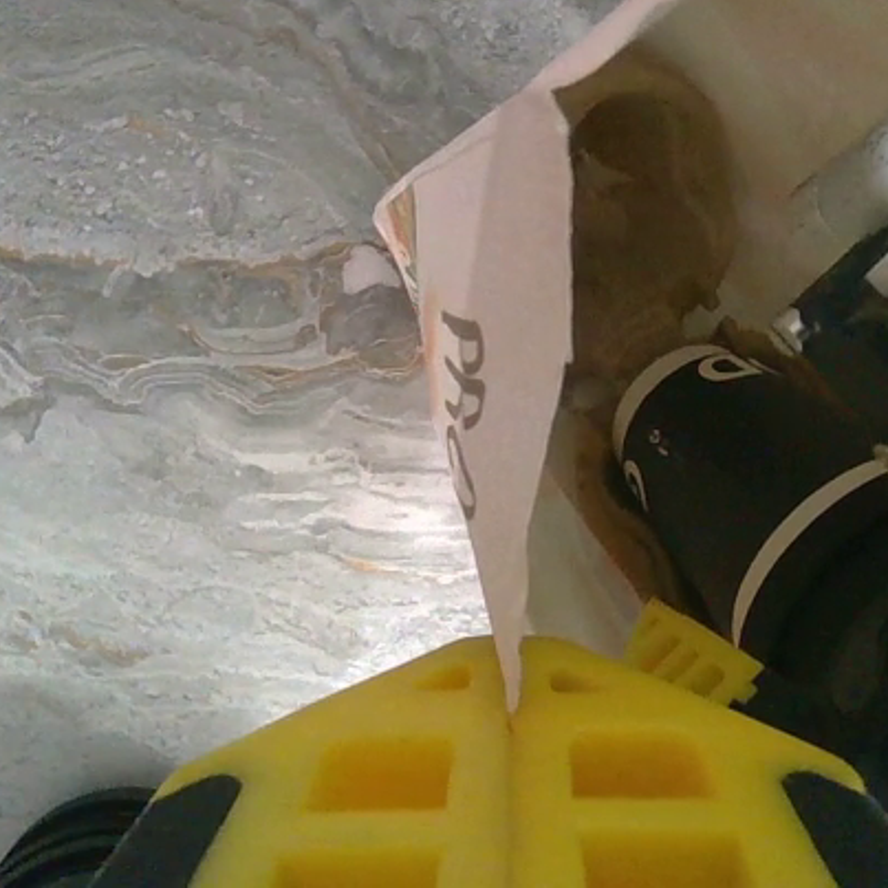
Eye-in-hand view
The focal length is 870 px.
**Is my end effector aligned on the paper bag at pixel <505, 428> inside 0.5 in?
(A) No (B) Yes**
A

